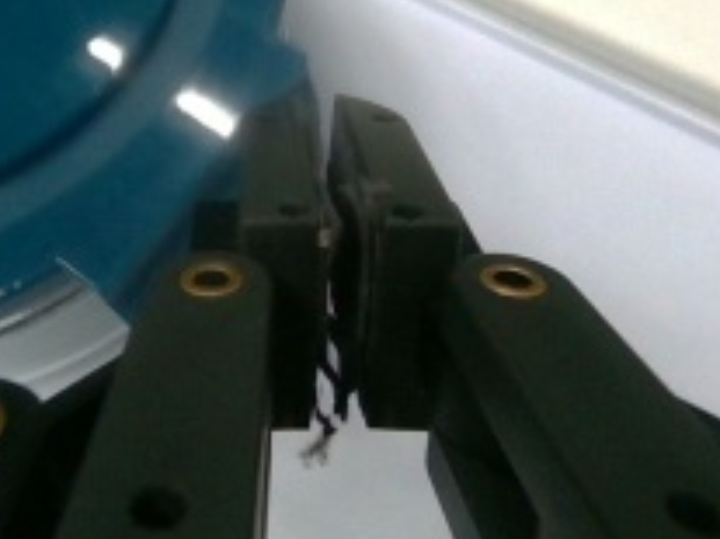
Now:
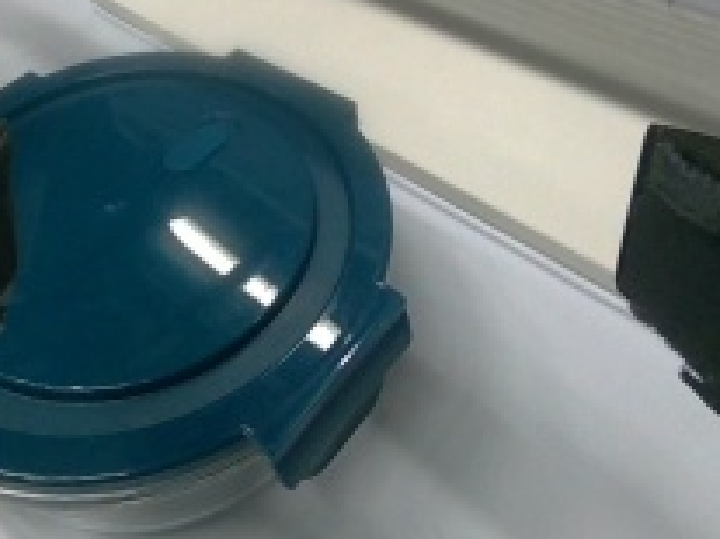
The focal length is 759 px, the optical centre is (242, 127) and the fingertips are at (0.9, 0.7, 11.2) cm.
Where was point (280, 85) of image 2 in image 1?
out of view
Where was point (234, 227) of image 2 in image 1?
out of view
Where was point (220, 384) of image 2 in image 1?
[30, 195]
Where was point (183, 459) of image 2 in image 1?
out of view
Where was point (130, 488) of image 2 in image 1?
out of view
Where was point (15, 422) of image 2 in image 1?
out of view
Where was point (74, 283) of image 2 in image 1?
out of view
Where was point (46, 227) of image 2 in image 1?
out of view
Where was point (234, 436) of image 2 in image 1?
[45, 270]
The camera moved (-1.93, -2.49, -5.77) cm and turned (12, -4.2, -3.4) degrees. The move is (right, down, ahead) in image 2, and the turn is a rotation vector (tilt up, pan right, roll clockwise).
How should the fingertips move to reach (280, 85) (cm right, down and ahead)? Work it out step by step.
In image 1: out of view, so can't triangulate
Depth by eye ≈ 23.7 cm
Right of the camera = (x − centre x) × depth ÷ focal length = (280 − 242) × 23.7 ÷ 759 = 1.2 cm
Down from the camera = (y − centre y) × depth ÷ focal length = (85 − 127) × 23.7 ÷ 759 = -1.3 cm
Offset = (right, down, depth) − fingertips = (1.2, -1.3, 23.7) − (0.9, 0.7, 11.2) = (0.3, -2.0, 12.5) cm
Would the fingertips close on that exact spot? no
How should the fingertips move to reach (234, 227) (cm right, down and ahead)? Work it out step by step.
In image 1: out of view, so can't triangulate
Depth by eye ≈ 19.7 cm
Right of the camera = (x − centre x) × depth ÷ focal length = (234 − 242) × 19.7 ÷ 759 = -0.2 cm
Down from the camera = (y − centre y) × depth ÷ focal length = (227 − 127) × 19.7 ÷ 759 = 2.6 cm
Offset = (right, down, depth) − fingertips = (-0.2, 2.6, 19.7) − (0.9, 0.7, 11.2) = (-1.1, 1.9, 8.5) cm
Would the fingertips close on that exact spot? no
